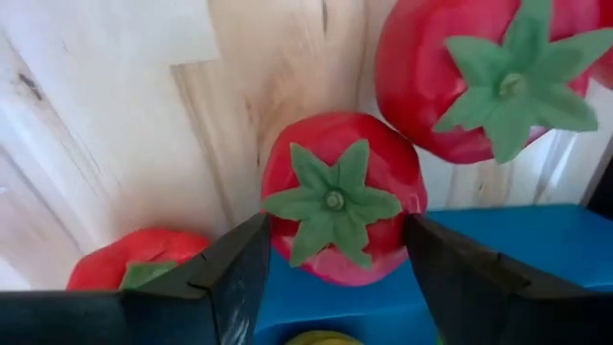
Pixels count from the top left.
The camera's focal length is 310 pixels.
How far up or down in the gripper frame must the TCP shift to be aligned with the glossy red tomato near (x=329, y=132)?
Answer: Up by 0.031 m.
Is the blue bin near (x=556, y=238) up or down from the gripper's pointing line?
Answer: Down.
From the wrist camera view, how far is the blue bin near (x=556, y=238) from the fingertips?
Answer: 0.147 m.
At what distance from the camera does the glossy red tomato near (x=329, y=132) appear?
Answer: 0.106 m.
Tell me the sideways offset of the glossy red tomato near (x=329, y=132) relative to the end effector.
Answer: Left by 0.004 m.
